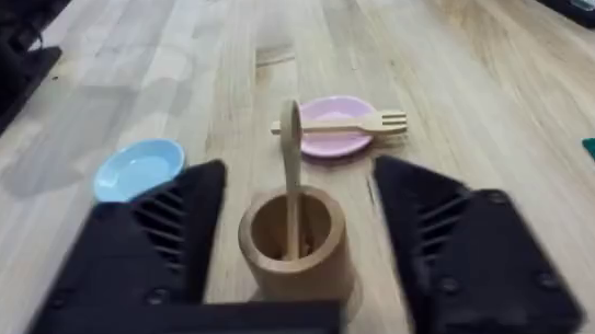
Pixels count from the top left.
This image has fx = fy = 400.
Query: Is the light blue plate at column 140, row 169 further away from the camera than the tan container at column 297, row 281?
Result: Yes.
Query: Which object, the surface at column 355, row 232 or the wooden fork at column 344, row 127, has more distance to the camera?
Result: The wooden fork at column 344, row 127.
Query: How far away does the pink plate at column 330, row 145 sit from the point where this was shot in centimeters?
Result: Around 32.9 cm.
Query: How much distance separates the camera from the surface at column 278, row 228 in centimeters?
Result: Around 24.3 cm.
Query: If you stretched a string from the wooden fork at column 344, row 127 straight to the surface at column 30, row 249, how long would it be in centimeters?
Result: Around 26.6 cm.
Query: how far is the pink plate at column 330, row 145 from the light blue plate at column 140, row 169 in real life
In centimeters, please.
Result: Around 16.9 cm.
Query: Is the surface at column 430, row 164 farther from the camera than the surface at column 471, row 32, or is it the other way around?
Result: The surface at column 471, row 32.
